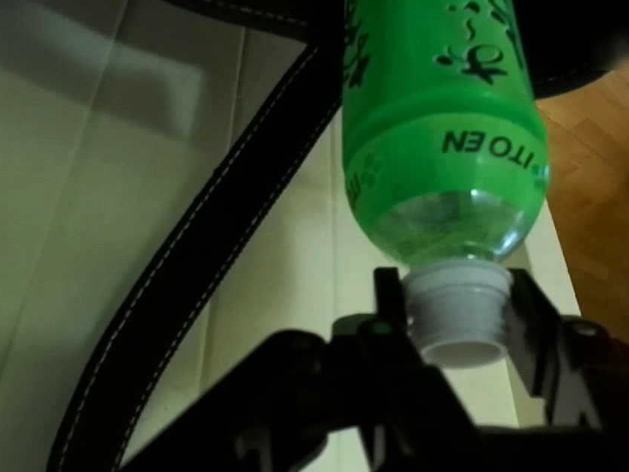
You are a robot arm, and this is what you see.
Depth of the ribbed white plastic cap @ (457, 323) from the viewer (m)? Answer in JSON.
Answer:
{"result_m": 0.142}
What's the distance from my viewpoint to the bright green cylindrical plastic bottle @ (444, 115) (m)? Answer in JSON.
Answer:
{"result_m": 0.152}
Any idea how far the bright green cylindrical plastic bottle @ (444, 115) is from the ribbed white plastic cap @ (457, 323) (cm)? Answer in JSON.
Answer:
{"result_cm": 5.7}
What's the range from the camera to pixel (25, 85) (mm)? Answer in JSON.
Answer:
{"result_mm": 296}
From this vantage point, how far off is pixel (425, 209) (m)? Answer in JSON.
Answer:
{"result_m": 0.155}
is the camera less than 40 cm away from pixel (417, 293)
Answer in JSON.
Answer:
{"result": true}
